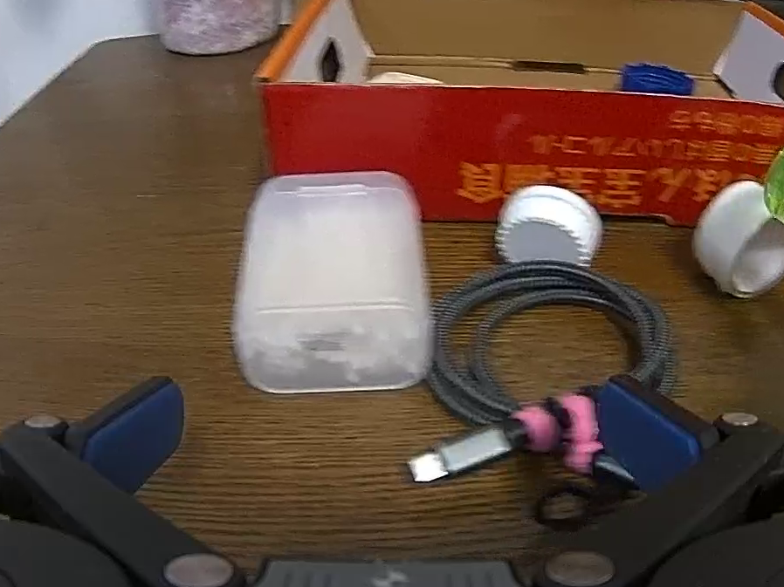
Give an estimate of the distance between the white ribbed lid at x=543, y=223 and the frosted plastic container at x=330, y=290. Report lengths in metres. Reply in plain English. The vector from the white ribbed lid at x=543, y=223 to the frosted plastic container at x=330, y=290 has a length of 0.091 metres.
Looking at the frosted plastic container at x=330, y=290, how wide is it? Report lengths in metres. Reply in plain English. Measured across, the frosted plastic container at x=330, y=290 comes to 0.062 metres.
distance from camera to the frosted plastic container at x=330, y=290? Report lengths in metres. Reply in plain English. The camera is separated from the frosted plastic container at x=330, y=290 by 0.206 metres.
What's the actual width across the white ribbed lid at x=543, y=223? Report lengths in metres. Reply in plain English. The width across the white ribbed lid at x=543, y=223 works out to 0.029 metres.
The white ribbed lid at x=543, y=223 — how long is it? Report lengths in metres. Reply in plain English. The physical length of the white ribbed lid at x=543, y=223 comes to roughly 0.042 metres.
How much distance separates the camera from the red cardboard box? Report lengths in metres. Reply in plain English. Measured from the camera, the red cardboard box is 0.267 metres away.
